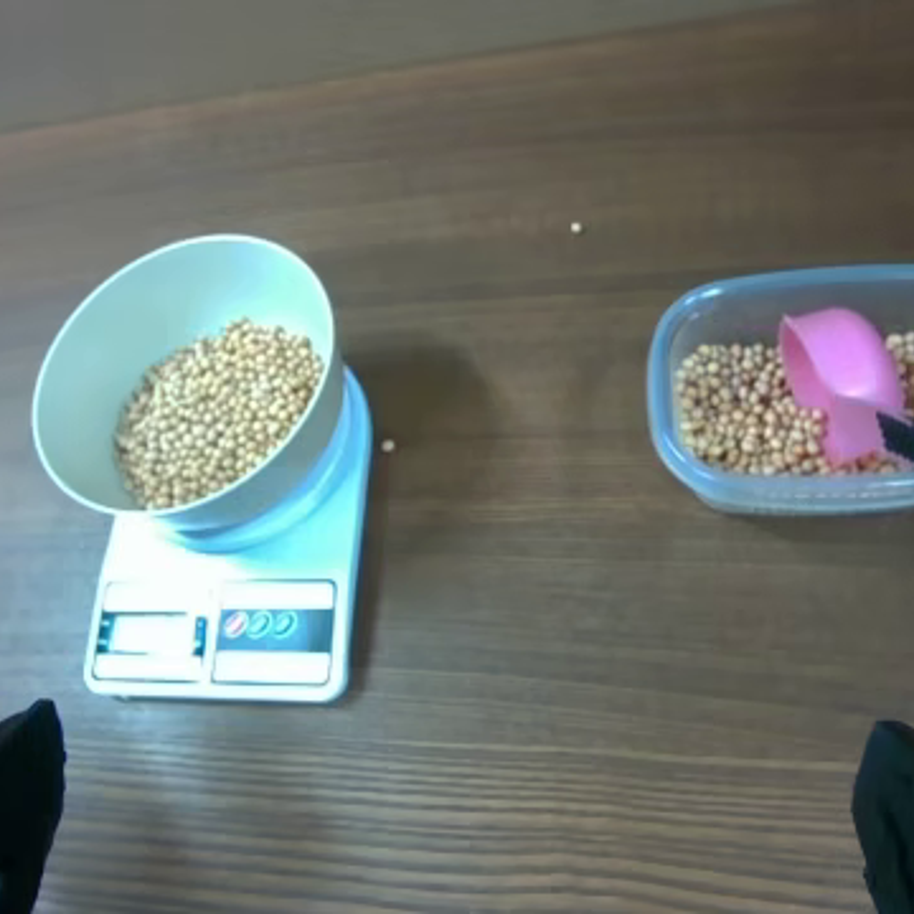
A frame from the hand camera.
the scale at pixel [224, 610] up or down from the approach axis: Down.
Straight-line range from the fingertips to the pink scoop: 31.9 cm.
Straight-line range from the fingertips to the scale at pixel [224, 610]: 37.8 cm.
